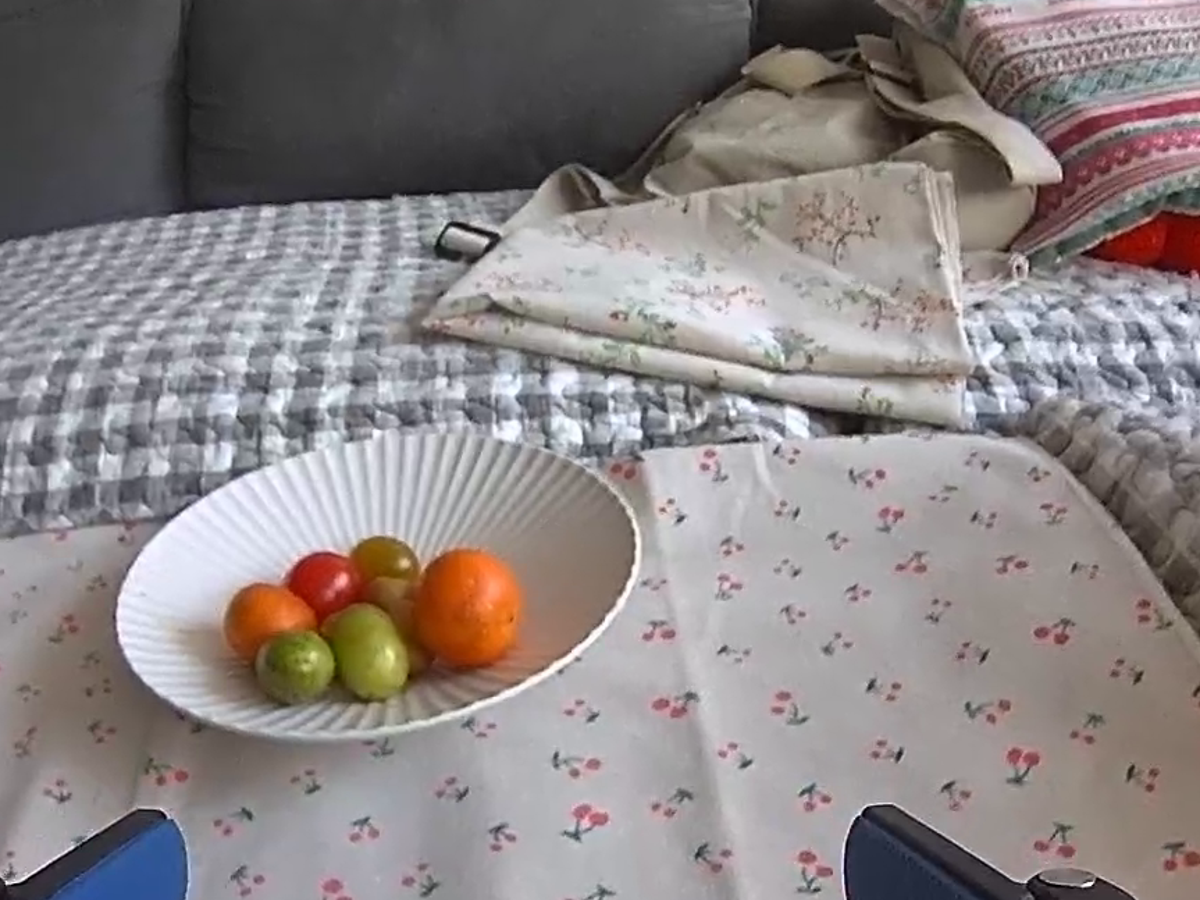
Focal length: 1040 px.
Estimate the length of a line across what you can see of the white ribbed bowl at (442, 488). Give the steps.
Real span ~ 21.3 cm
Edges: (119, 641), (637, 532)
Span in the image = sqrt((637 - 119)**2 + (641 - 532)**2) = 529 px
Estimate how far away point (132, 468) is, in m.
0.54
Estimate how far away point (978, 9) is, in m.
0.64
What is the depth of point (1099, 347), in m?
0.54
